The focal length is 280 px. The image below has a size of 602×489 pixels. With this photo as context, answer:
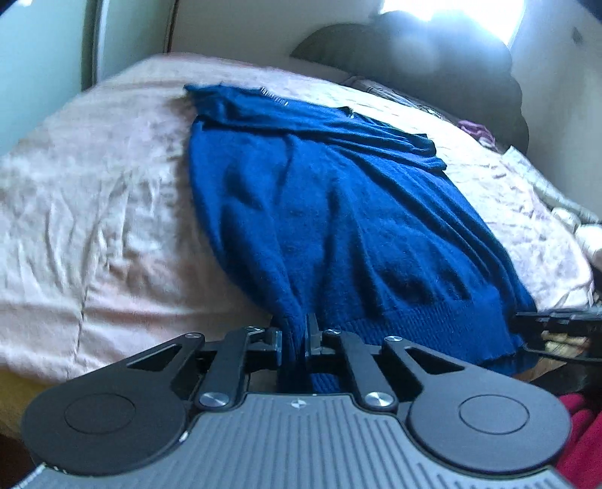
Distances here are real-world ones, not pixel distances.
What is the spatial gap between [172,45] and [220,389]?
183.6 centimetres

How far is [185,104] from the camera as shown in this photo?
364 millimetres

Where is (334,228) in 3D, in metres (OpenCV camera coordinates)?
(0.030, -0.019, 0.221)

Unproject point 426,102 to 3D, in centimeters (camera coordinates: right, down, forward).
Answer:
(87.0, -100.2, 153.0)

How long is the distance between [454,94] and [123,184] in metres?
2.029

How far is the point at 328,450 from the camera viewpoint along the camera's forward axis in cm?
4.5

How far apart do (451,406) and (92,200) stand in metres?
0.253

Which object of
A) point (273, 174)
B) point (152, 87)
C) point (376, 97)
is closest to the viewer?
point (273, 174)

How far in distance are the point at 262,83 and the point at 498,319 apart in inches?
24.17

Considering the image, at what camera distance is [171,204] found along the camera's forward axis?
202 millimetres

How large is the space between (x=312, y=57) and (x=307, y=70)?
9.0 cm

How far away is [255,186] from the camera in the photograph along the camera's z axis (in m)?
0.231

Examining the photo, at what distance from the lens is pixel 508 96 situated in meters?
1.406

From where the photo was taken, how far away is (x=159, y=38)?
1.043 meters

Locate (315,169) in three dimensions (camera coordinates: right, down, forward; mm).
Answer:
(20, -87, 286)

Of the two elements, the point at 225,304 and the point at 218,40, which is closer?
the point at 225,304

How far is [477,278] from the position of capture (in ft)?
0.780

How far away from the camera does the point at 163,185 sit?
21.5 centimetres

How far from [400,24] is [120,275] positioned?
6.037ft

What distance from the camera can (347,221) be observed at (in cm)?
22.9

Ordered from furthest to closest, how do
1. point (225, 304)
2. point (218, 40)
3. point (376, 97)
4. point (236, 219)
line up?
point (218, 40), point (376, 97), point (236, 219), point (225, 304)

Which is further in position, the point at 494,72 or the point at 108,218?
the point at 494,72

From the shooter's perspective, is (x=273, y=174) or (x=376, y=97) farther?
(x=376, y=97)
